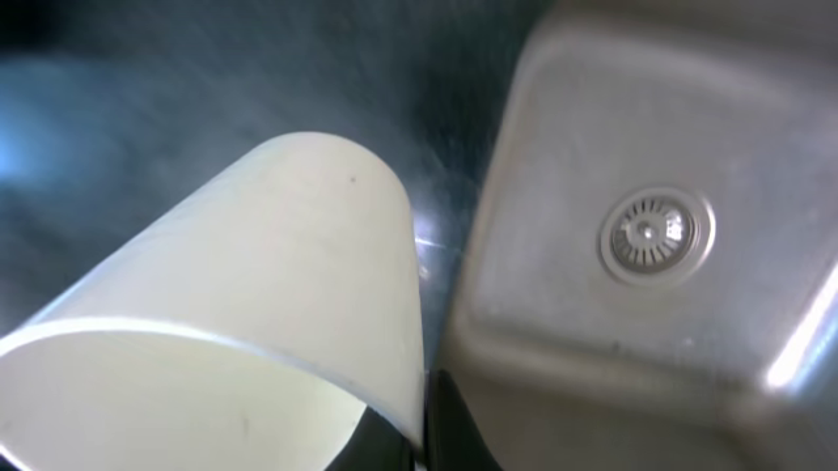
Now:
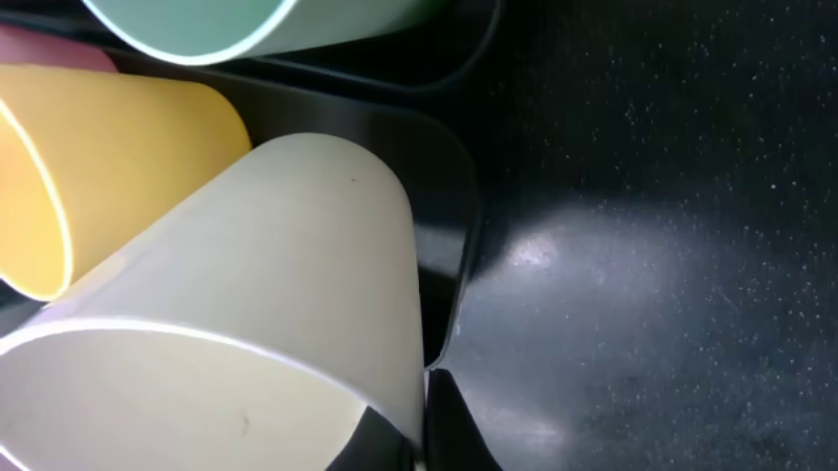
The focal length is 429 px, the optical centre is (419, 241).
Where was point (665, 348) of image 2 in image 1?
[174, 85]
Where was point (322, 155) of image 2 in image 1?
moved
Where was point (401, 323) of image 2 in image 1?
moved
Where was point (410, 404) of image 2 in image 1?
on the gripper
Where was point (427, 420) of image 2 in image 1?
on the gripper
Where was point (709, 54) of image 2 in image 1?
out of view
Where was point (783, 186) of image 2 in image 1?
out of view
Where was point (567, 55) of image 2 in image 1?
out of view
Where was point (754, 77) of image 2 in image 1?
out of view
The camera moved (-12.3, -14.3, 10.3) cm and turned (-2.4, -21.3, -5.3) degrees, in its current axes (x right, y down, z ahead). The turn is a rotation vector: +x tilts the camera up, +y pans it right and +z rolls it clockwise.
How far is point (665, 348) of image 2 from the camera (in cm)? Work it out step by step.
In image 1: (174, 85)
Lens distortion: small
Corrected for the turn = (174, 85) rotated by (2.4, 21.3, 5.3) degrees = (367, 71)
Parallax in x = 367 - 665 = -298 px
Pixels from centre = 367 - 419 = -52 px
Depth = (focal length × move right - pixels from centre × move ahead) / parallax = (429 × (-12.3) - (-52) × 10.3) / (-298) = (-5276.7 - (-535.6)) / (-298) = -4741.1 / (-298) = 15.9 cm
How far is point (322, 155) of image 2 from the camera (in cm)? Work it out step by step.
In image 1: it moved, so can't triangulate
Estimated depth ≈ 12.0 cm
